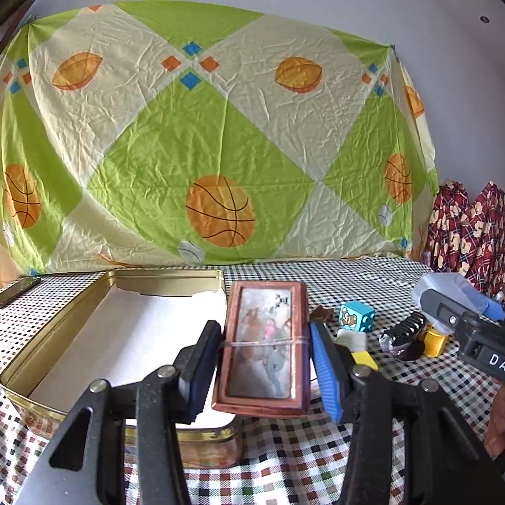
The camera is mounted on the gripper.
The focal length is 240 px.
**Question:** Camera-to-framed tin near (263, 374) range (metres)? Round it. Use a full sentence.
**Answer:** The estimated depth of the framed tin near (263, 374) from the camera is 0.10 m.

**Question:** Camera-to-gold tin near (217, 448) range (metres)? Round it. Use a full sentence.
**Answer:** The estimated depth of the gold tin near (217, 448) from the camera is 0.10 m.

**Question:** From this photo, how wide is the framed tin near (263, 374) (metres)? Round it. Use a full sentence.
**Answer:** A grasp on the framed tin near (263, 374) requires a jaw opening of about 0.04 m.

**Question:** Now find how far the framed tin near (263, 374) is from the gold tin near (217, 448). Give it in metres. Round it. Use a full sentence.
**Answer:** The Euclidean distance from the gold tin near (217, 448) to the framed tin near (263, 374) measures 0.06 m.

